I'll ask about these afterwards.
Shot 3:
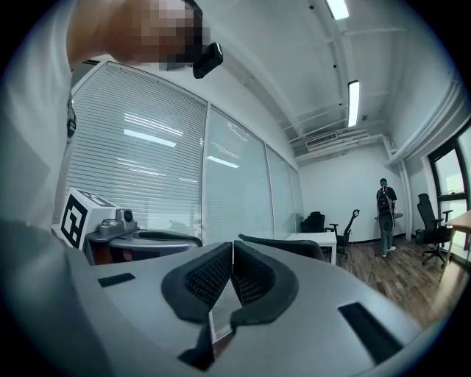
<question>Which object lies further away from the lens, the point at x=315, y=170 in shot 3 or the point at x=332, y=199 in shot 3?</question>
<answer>point at x=315, y=170 in shot 3</answer>
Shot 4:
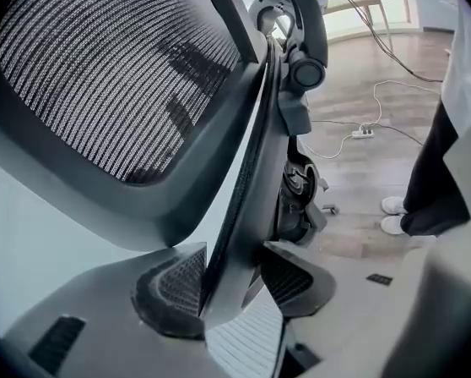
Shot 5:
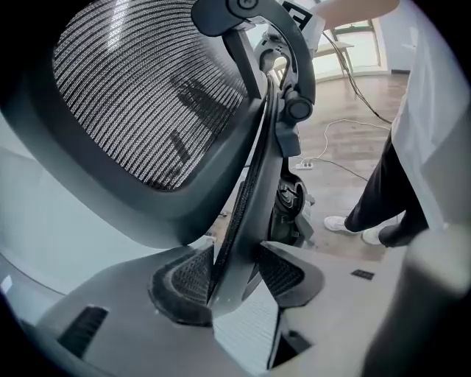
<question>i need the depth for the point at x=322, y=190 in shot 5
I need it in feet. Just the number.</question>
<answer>2.9</answer>
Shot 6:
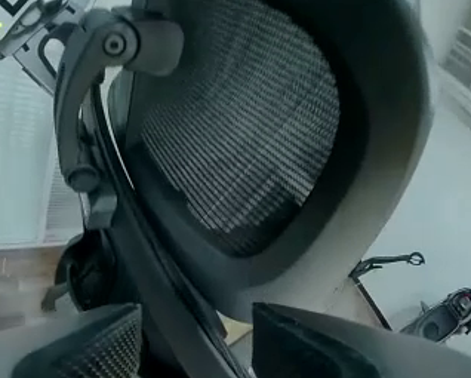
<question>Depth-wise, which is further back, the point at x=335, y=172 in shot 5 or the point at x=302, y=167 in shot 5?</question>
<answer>point at x=302, y=167 in shot 5</answer>
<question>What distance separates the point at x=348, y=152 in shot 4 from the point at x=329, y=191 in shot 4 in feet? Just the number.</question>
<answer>1.2</answer>
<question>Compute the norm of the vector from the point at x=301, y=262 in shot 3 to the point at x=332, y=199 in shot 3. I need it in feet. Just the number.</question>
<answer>12.3</answer>
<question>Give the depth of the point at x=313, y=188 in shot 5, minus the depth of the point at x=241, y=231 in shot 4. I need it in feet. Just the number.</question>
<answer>2.8</answer>
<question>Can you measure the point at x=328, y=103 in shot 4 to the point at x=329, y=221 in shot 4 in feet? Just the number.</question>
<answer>3.8</answer>
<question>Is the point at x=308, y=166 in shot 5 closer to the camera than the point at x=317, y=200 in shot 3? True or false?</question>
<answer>True.</answer>
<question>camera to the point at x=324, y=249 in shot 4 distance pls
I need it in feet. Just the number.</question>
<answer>2.5</answer>
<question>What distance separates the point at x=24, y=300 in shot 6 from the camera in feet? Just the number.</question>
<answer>2.2</answer>
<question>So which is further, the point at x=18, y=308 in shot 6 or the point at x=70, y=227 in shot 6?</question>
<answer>point at x=70, y=227 in shot 6</answer>
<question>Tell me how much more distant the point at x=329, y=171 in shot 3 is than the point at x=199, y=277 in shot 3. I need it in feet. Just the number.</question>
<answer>9.0</answer>
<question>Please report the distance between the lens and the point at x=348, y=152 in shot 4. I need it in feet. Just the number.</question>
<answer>2.6</answer>
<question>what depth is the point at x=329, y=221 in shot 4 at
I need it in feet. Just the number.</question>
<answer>2.6</answer>
